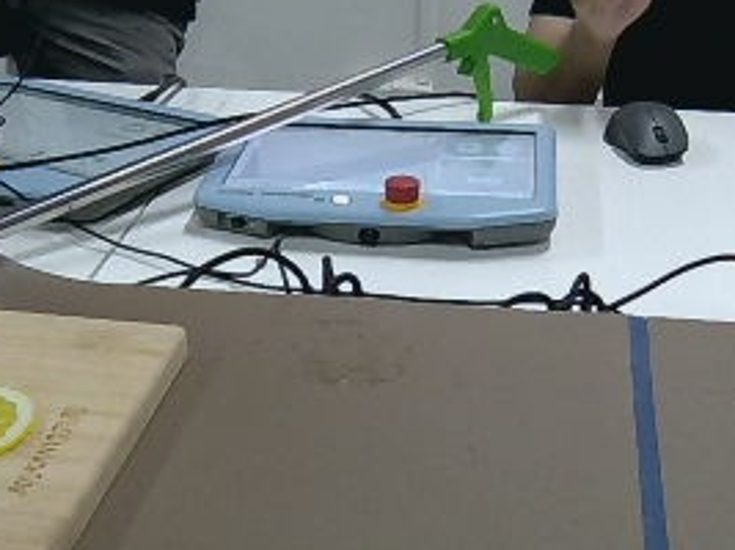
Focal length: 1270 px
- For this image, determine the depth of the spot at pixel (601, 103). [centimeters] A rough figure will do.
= 147
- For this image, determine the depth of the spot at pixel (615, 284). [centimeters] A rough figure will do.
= 97
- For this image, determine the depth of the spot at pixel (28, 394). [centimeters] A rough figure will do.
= 59
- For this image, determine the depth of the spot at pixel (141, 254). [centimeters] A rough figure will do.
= 101
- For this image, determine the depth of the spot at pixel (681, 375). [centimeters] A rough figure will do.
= 64
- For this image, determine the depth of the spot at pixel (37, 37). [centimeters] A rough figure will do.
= 167
